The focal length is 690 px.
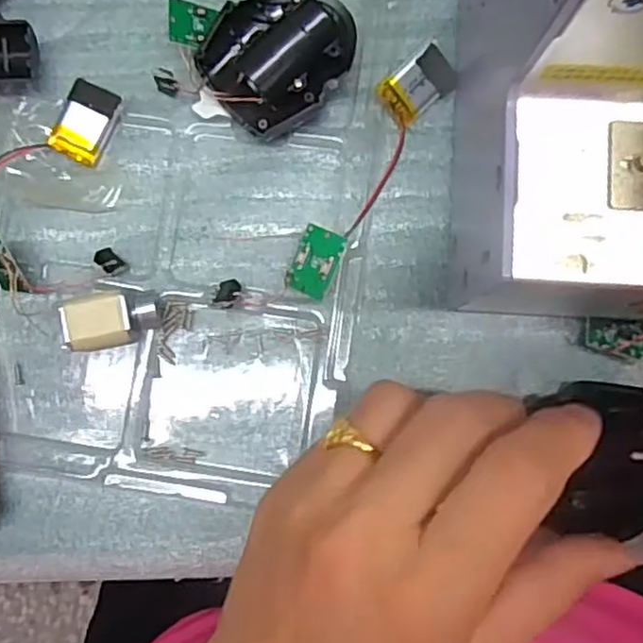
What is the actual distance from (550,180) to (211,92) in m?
0.138

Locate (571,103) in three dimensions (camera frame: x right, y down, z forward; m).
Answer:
(0.070, -0.061, 0.195)

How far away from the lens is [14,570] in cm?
26.1

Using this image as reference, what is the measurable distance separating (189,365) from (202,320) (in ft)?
0.061

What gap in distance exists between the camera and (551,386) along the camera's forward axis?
0.270m

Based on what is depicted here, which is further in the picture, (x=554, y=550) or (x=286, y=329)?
(x=286, y=329)

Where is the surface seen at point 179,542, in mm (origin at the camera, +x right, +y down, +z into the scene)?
(-54, 84, 262)

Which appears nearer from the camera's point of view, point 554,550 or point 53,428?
point 554,550

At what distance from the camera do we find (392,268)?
0.272 m

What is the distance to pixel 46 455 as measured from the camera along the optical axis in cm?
26.5

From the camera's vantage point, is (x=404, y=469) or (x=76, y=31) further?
(x=76, y=31)

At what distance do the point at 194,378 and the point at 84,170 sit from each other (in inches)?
3.75

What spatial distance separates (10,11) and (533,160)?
222 millimetres

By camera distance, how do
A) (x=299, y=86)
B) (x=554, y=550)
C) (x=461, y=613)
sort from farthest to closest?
(x=299, y=86) → (x=554, y=550) → (x=461, y=613)

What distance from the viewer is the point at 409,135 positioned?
10.94 inches

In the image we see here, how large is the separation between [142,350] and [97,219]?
0.057m

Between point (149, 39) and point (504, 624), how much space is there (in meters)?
0.249

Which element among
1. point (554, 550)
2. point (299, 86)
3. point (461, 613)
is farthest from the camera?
point (299, 86)

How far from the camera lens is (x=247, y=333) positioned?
26.9 centimetres

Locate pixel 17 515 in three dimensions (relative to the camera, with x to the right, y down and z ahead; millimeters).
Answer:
(-118, 75, 263)

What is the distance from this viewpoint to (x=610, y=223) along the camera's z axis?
0.193 metres

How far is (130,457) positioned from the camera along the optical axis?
0.261 metres

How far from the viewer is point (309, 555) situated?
186 mm
